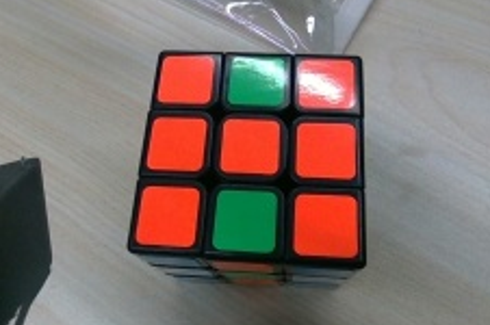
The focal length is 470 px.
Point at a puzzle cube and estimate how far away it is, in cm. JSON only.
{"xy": [248, 211], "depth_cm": 11.2}
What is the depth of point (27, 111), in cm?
19.4
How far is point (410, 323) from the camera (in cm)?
15.1
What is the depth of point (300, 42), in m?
0.194
